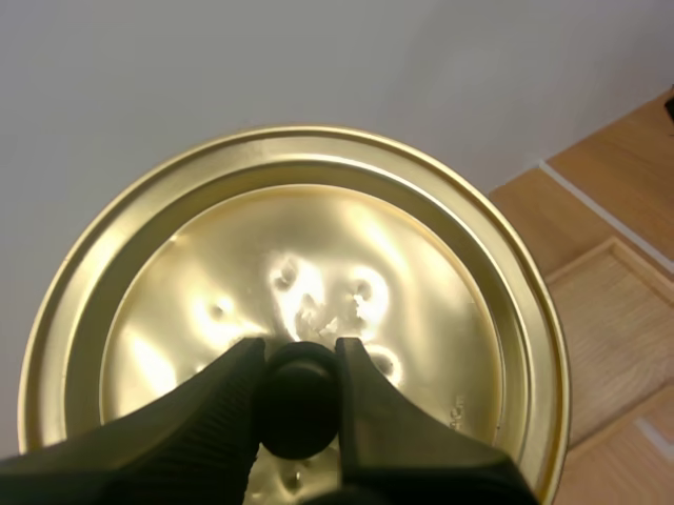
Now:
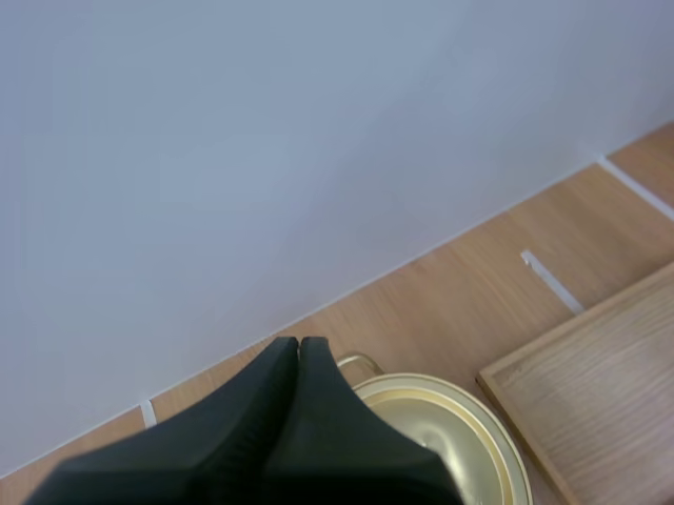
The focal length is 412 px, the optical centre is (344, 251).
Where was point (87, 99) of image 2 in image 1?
[113, 127]
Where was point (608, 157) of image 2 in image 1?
[547, 161]
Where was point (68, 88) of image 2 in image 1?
[100, 120]
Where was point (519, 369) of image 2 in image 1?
hidden
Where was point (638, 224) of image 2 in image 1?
[569, 218]
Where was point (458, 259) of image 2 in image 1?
hidden
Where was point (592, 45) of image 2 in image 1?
[515, 72]
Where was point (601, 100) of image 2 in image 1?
[532, 114]
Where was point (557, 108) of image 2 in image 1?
[493, 122]
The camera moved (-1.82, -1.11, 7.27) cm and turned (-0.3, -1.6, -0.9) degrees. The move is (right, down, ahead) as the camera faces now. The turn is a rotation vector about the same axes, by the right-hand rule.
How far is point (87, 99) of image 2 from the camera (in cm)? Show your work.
In image 1: (113, 127)
Lens distortion: small
Corrected for the turn = (113, 127) rotated by (0.3, 1.6, 0.9) degrees = (129, 123)
Disparity in x = 129 - 87 = 42 px
Pixels from centre = 129 - 344 = -215 px
Depth = (focal length × move right - pixels from centre × move ahead) / disparity = (412 × (-1.82) - (-215) × 7.27) / 42 = (-749.84 - (-1563.05)) / 42 = 813.21 / 42 = 19.4 cm
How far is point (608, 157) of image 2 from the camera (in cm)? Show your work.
In image 1: (547, 161)
Lens distortion: small
Corrected for the turn = (547, 161) rotated by (0.3, 1.6, 0.9) degrees = (563, 161)
Disparity in x = 563 - 608 = -45 px
Pixels from centre = 563 - 344 = 219 px
Depth = (focal length × move right - pixels from centre × move ahead) / disparity = (412 × (-1.82) - 219 × 7.27) / (-45) = (-749.84 - 1592.13) / (-45) = -2341.97 / (-45) = 52.0 cm
